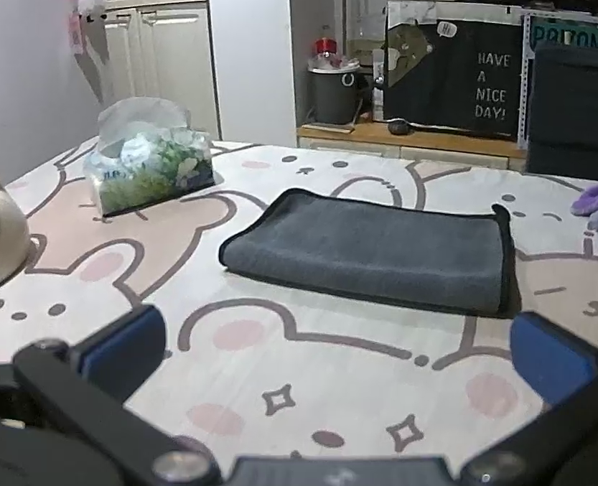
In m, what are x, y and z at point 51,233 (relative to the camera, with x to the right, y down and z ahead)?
(-0.340, -0.007, 0.680)

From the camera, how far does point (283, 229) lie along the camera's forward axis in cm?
63.4

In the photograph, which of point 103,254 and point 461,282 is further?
point 103,254

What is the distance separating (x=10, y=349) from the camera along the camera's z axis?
47.5 cm

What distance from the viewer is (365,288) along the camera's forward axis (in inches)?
20.54

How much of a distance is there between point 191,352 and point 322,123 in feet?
7.163

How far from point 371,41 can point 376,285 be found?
7.762 ft

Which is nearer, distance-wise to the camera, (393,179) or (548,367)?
(548,367)

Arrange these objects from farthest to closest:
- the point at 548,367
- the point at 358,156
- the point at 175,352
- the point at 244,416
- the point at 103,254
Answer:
the point at 358,156 → the point at 103,254 → the point at 175,352 → the point at 244,416 → the point at 548,367

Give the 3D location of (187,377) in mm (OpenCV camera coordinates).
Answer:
(-96, 117, 445)

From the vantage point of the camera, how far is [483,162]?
2.201 meters

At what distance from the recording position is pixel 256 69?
245.5cm

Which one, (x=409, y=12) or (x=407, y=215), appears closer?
(x=407, y=215)

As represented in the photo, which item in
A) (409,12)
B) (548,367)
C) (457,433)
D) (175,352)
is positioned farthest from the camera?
(409,12)

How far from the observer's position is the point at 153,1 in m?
2.511

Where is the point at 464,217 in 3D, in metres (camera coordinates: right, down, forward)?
(0.203, -0.029, 0.637)

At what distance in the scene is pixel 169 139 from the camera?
0.739 meters

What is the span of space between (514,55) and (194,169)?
5.807 ft

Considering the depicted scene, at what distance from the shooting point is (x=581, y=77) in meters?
1.152

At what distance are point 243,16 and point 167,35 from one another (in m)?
0.484

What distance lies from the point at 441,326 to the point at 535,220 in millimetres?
249

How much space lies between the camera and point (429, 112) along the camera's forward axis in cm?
231.0

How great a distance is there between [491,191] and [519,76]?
1.618 meters
